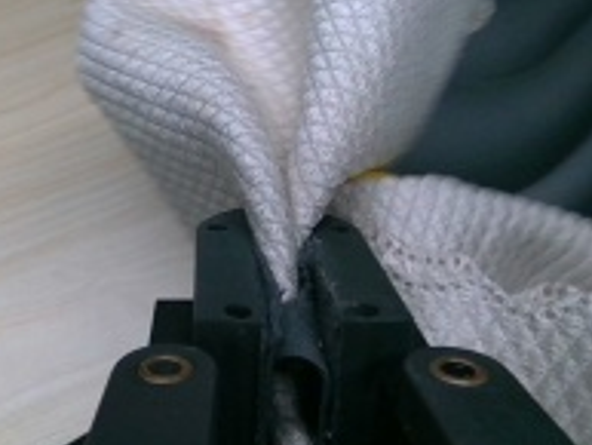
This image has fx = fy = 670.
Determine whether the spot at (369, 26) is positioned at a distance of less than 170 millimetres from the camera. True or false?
True
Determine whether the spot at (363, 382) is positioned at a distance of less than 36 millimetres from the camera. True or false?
False
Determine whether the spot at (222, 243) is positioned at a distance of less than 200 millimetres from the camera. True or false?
True
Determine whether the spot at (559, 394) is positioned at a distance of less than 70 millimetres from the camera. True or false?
False
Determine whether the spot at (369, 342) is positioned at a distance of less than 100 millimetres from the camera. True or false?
True
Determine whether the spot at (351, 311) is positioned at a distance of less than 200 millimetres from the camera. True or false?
True
